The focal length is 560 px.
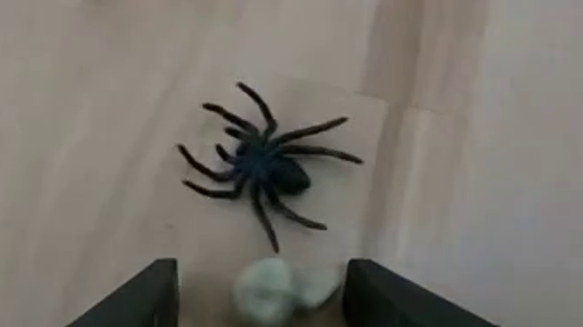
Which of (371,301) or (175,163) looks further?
(175,163)

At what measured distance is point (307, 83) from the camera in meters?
0.12

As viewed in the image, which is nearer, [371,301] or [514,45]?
[371,301]

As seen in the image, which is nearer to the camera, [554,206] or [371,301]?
[371,301]

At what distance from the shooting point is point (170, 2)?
12.3cm

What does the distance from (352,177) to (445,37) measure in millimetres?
37

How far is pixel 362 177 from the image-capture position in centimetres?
11.7

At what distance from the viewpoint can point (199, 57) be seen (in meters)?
0.12

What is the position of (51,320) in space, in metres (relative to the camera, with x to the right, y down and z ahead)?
(-0.048, 0.031, 0.105)

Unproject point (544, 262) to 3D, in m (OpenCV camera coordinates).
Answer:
(0.048, 0.019, 0.115)

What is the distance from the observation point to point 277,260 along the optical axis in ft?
0.36

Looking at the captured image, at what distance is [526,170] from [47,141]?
9.9 centimetres

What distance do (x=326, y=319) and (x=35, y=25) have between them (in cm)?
8.9

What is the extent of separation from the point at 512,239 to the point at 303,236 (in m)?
0.04

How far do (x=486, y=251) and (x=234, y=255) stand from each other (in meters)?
0.05

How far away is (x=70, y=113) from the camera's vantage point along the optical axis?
0.379ft

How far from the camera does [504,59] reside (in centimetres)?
12.5

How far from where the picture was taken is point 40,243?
108mm

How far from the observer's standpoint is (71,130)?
0.11m

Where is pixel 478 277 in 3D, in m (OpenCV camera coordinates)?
(0.036, 0.022, 0.113)
